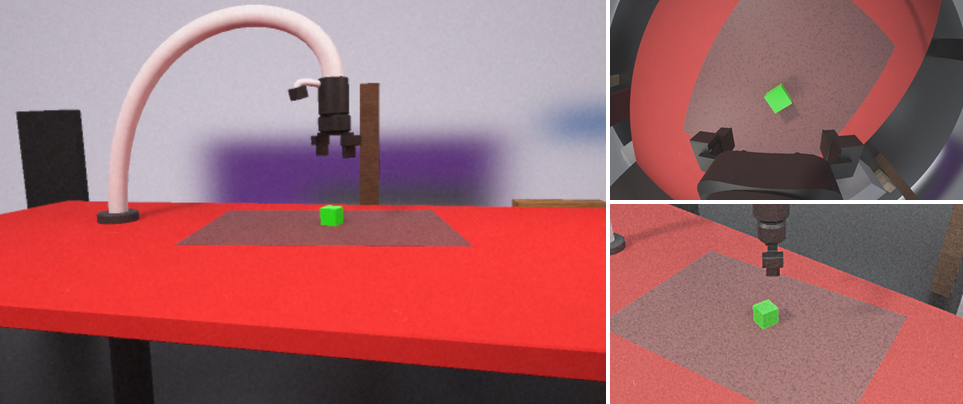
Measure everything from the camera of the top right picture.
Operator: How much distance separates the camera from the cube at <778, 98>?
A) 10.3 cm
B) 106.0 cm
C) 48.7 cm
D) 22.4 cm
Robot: D
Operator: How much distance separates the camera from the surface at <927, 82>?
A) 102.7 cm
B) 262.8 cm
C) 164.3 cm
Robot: A
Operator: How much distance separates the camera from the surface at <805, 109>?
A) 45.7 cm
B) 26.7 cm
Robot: B
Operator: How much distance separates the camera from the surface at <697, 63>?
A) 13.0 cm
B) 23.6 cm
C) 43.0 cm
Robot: B
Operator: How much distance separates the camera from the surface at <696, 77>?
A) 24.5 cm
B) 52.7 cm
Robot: A
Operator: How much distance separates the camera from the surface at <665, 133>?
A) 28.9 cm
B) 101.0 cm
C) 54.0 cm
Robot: A
